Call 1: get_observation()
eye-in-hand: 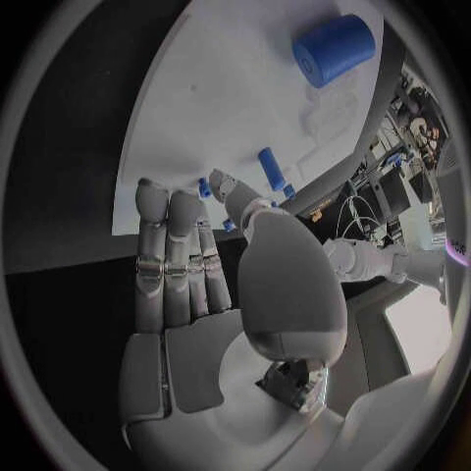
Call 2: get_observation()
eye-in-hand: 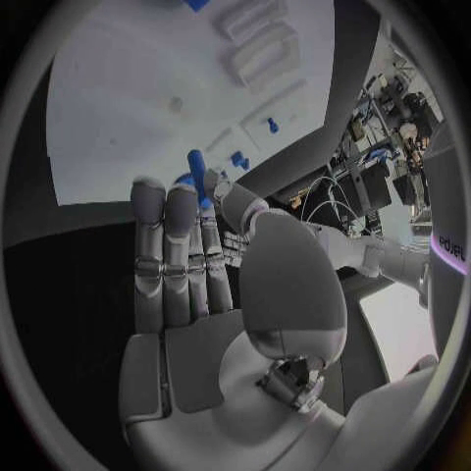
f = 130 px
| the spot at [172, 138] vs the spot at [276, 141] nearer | the spot at [172, 138] |
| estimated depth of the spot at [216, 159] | 24 centimetres |
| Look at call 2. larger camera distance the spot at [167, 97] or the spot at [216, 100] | the spot at [216, 100] |
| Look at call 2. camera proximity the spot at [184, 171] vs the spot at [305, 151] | the spot at [184, 171] |
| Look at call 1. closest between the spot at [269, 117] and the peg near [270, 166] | the spot at [269, 117] |
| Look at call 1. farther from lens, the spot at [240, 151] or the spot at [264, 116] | the spot at [240, 151] |
